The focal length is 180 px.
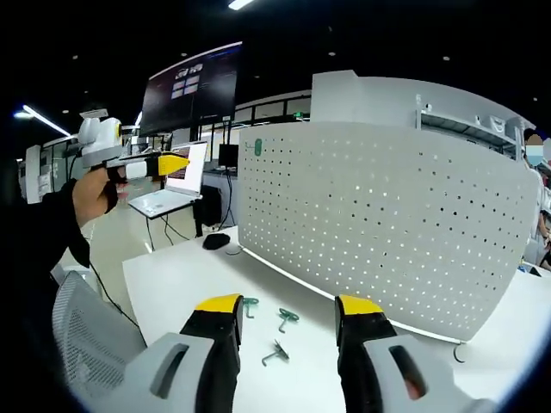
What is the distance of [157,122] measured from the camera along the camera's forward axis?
62.2 cm

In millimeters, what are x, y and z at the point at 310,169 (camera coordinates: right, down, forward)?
(47, -82, 354)

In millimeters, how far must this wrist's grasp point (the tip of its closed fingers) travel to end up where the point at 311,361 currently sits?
216

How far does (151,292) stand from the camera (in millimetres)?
314

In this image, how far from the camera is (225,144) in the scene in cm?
270.5

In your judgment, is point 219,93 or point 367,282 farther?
point 219,93

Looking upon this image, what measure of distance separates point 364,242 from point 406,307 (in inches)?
6.62

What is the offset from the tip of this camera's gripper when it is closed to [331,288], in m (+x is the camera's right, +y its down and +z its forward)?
(0.088, 0.119, 0.247)

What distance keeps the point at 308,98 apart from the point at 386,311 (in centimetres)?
399.9

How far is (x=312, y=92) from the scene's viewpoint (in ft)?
8.765

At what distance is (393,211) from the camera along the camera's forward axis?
0.866ft

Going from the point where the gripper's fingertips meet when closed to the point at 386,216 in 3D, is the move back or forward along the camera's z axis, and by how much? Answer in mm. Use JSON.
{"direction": "forward", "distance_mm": 146}

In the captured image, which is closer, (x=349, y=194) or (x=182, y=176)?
(x=349, y=194)

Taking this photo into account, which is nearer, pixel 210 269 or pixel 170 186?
pixel 210 269

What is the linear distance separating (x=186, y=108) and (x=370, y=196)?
73.4 centimetres

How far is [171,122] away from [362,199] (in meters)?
0.790

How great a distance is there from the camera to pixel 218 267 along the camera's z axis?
464 millimetres

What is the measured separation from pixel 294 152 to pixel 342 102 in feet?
9.171

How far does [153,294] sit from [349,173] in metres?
0.495

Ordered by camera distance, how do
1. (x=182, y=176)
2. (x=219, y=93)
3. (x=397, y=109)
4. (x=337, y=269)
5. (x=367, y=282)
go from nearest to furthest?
(x=367, y=282) < (x=337, y=269) < (x=219, y=93) < (x=182, y=176) < (x=397, y=109)

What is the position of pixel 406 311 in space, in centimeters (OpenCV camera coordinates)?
(23.9, 20.1, 26.2)

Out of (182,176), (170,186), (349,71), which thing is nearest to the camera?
(182,176)

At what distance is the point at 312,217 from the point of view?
14.69 inches

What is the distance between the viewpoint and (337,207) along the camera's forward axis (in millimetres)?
331

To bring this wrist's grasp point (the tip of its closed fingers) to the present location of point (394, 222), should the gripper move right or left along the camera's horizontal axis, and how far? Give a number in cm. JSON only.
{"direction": "right", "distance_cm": 16.9}

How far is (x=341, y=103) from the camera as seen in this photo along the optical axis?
2479mm

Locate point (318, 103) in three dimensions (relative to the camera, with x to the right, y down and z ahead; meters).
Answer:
(0.549, -1.820, 2.666)
